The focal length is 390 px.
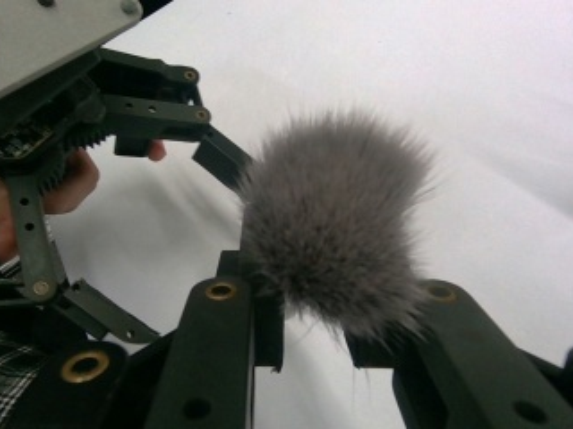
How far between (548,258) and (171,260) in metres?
0.22

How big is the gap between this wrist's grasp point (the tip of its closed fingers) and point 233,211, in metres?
0.16

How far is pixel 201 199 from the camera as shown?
279 millimetres

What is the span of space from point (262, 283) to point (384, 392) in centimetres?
14.1

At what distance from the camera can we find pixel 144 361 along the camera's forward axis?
6.5 cm

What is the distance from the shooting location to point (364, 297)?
7.0 cm

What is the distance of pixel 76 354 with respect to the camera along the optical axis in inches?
2.36

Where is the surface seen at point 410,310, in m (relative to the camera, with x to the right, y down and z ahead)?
(0.022, 0.017, 0.070)

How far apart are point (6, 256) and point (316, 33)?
0.981ft

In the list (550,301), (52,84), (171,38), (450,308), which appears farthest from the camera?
(171,38)

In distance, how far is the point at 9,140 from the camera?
0.14 meters

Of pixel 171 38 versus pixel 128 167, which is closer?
pixel 128 167

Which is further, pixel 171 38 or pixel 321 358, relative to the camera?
pixel 171 38

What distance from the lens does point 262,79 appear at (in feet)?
1.08

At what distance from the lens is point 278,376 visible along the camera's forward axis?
0.20m

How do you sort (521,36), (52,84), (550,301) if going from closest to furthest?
(52,84), (550,301), (521,36)

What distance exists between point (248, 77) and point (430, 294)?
0.30 m

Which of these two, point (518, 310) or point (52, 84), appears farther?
point (518, 310)

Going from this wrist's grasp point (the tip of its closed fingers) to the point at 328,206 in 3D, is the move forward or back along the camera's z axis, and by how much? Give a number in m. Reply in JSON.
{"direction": "back", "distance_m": 0.039}

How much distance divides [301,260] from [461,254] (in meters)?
0.17

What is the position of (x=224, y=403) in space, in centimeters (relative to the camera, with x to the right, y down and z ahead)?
(-0.8, 2.5, 5.0)

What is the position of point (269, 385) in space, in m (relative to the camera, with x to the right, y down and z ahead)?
(-0.009, 0.089, 0.202)

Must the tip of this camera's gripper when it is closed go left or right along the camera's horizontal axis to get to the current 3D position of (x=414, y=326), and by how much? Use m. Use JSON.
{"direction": "right", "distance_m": 0.018}

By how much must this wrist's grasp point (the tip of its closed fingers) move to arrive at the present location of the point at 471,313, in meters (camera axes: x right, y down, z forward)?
(0.029, 0.011, -0.042)

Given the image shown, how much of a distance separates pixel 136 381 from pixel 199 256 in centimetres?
19.4

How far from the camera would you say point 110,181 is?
0.31 m

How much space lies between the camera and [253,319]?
7.1cm
